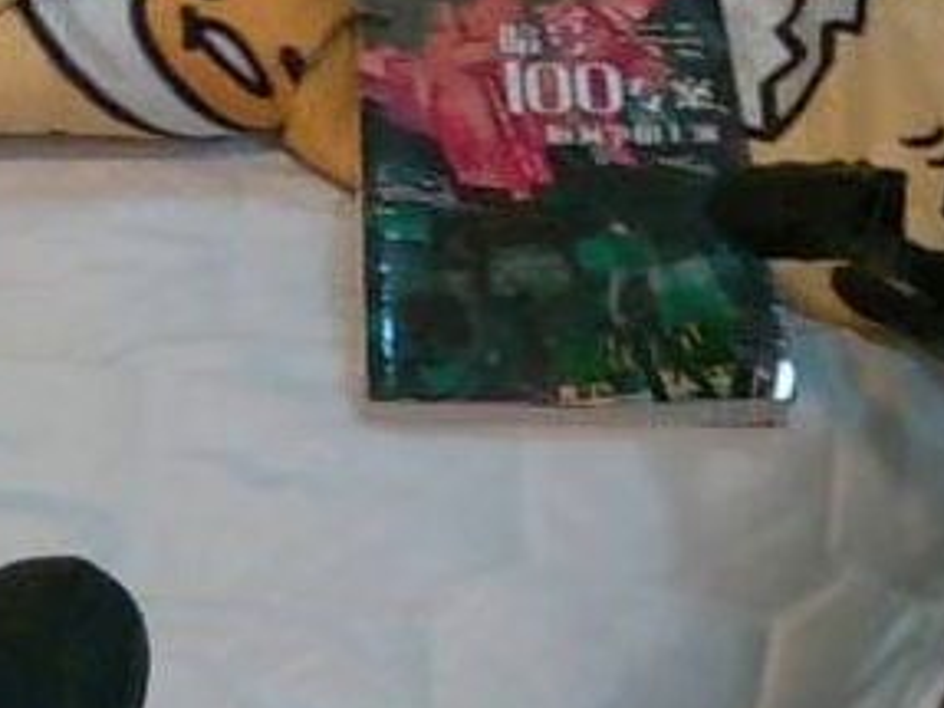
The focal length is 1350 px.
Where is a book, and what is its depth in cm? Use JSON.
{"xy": [550, 90], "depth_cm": 48.1}
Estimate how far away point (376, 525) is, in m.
0.41
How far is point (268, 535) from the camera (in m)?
0.40
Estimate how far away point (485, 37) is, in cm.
48.8
